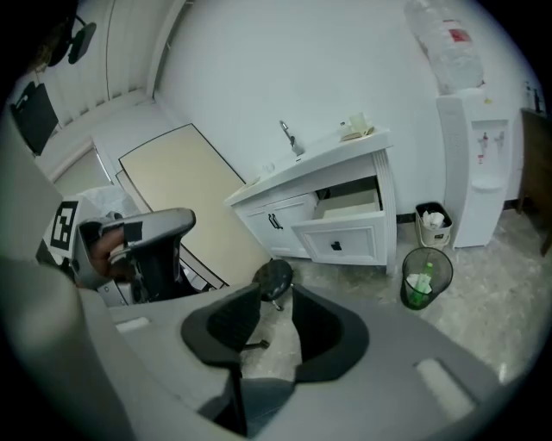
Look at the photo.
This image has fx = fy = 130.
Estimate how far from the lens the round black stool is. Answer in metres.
~0.872m.

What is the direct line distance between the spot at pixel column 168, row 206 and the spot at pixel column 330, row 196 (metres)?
~1.226m.

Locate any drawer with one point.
column 341, row 242

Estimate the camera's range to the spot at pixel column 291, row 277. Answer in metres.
~0.831m.

